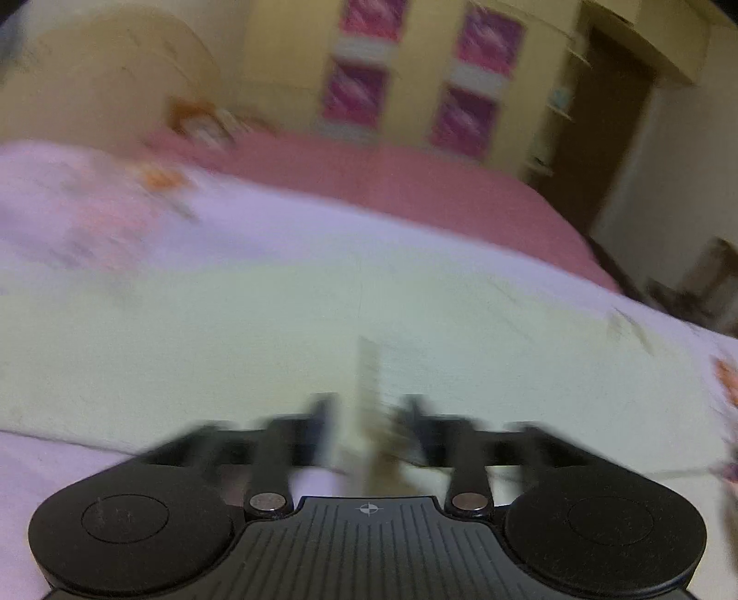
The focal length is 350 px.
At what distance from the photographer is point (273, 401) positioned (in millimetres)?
143

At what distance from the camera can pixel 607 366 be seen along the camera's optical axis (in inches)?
8.66

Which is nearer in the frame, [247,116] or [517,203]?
[517,203]

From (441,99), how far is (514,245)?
148.4 cm

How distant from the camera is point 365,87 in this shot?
187.0 centimetres

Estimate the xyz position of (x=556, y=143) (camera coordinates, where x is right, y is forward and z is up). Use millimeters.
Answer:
(1593, 2354, 1502)

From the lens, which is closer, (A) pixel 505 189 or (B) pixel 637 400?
(B) pixel 637 400

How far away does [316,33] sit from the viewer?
1609 millimetres

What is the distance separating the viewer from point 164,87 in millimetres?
1050

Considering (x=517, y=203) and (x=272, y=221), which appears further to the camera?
(x=517, y=203)

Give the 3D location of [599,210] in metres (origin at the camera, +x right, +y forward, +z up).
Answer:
(2.267, 2.724, 1.074)

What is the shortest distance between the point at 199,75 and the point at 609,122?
315.4 cm

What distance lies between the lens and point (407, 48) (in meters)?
1.671

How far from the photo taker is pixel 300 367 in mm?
160

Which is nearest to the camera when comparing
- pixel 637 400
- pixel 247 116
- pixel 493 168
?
pixel 637 400

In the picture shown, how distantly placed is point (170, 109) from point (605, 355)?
1741mm

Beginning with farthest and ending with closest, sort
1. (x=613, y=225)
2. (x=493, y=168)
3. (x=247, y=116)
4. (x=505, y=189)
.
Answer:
(x=613, y=225)
(x=493, y=168)
(x=247, y=116)
(x=505, y=189)

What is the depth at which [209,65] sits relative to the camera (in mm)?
1332

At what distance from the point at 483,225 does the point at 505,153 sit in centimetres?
145.9

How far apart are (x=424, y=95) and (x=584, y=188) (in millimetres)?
1803

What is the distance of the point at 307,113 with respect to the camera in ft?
6.529

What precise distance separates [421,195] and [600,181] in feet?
8.428

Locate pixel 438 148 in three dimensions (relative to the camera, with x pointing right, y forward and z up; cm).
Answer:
(47.3, 212.9, 117.3)
